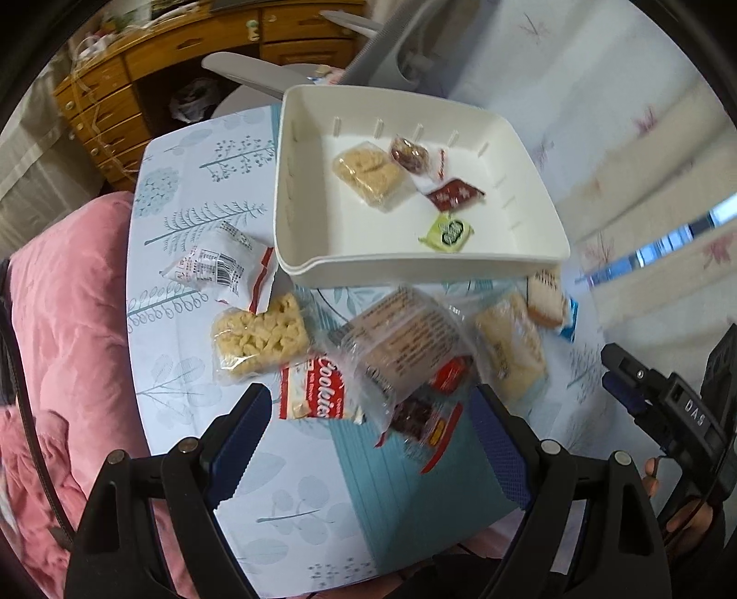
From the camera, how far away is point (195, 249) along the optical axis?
0.711ft

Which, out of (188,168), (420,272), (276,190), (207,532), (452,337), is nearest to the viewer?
(207,532)

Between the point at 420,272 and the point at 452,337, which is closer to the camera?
the point at 452,337

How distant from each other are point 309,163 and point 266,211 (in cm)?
8.9

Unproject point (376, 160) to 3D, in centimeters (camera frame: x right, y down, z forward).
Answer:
(1.2, -18.7, 31.4)

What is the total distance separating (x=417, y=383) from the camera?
0.768 ft

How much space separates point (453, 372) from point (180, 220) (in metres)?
0.355

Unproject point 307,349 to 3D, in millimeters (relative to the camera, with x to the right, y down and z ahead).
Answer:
(-53, 34, 252)

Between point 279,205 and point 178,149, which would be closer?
point 279,205

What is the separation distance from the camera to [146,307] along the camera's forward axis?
250mm

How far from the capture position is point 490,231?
354 mm

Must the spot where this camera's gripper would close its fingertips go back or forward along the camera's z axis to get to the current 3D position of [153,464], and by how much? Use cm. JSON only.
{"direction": "back", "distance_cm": 7.0}

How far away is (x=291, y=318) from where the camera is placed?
250mm

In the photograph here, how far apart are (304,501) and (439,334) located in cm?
21.0

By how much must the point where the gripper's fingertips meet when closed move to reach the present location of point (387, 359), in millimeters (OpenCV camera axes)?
(17, 3, 96)

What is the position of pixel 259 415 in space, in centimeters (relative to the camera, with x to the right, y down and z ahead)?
(-4.2, 4.0, 10.0)

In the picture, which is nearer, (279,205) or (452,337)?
(279,205)

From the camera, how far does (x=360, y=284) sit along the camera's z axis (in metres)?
0.286

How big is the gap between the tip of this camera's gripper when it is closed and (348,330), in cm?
11.8

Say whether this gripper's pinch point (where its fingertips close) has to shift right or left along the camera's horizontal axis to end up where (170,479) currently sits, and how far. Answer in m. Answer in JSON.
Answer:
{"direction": "left", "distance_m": 0.054}

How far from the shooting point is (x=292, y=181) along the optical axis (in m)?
0.309

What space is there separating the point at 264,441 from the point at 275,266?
0.572 feet

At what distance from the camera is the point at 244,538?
0.208 m

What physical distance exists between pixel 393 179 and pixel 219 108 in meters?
0.676

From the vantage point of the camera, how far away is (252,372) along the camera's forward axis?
23.6cm

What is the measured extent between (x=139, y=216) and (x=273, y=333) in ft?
0.868

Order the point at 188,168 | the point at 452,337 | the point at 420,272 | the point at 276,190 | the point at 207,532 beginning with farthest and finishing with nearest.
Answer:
the point at 188,168 → the point at 420,272 → the point at 452,337 → the point at 276,190 → the point at 207,532
